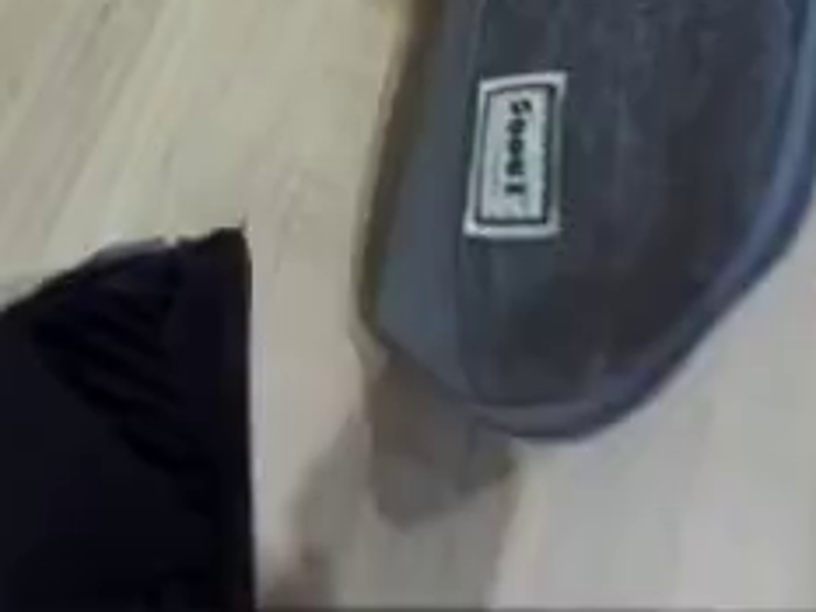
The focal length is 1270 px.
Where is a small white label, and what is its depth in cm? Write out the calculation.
Pixel: (520, 103)
Opposite edges: (512, 236), (519, 79)
Size in the image = √((519 − 512)² + (236 − 79)²) = 157 px
True size ≈ 3.5 cm
Depth = focal length × true size / size in the image = 1270 × 3.5 / 157 = 28.3 cm
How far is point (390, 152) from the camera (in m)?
0.32
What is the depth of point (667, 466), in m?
0.33
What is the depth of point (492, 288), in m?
0.28
